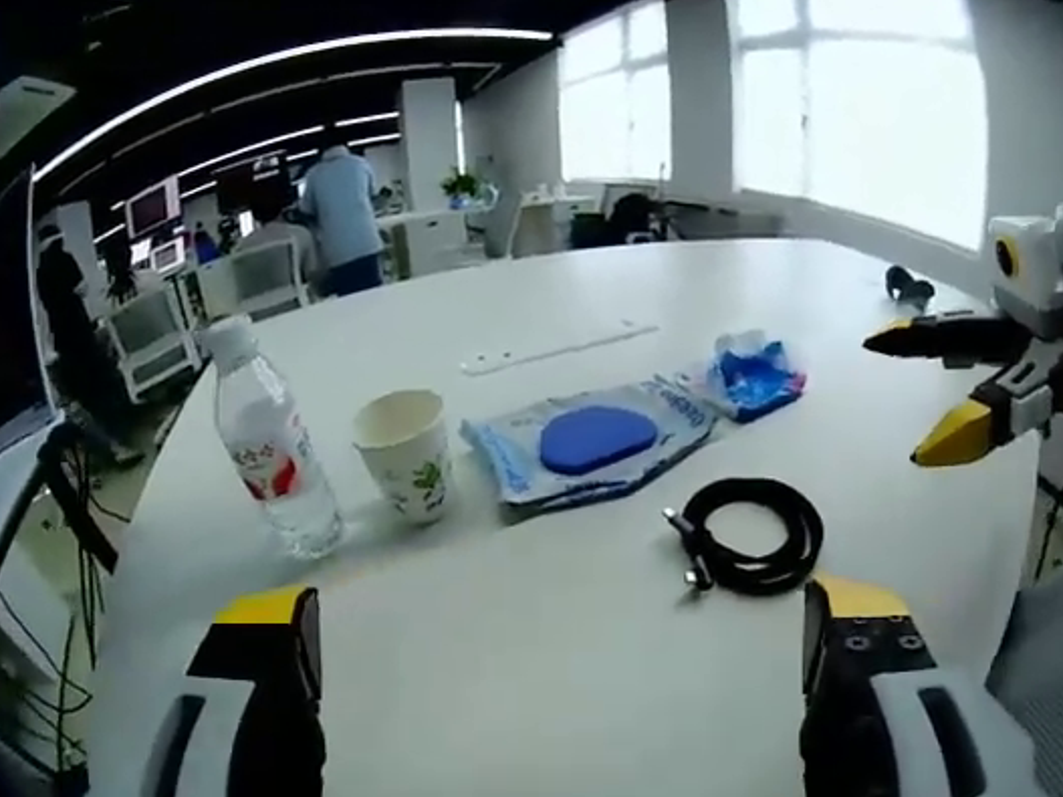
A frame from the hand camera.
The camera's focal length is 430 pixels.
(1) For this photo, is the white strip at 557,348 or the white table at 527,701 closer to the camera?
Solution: the white table
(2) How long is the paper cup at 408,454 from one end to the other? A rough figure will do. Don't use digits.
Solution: ten centimetres
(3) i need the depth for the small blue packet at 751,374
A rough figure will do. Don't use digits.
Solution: forty-four centimetres
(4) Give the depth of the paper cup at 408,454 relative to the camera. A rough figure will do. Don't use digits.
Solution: twenty-six centimetres
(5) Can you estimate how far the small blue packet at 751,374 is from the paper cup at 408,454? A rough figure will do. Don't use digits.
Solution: thirty-seven centimetres
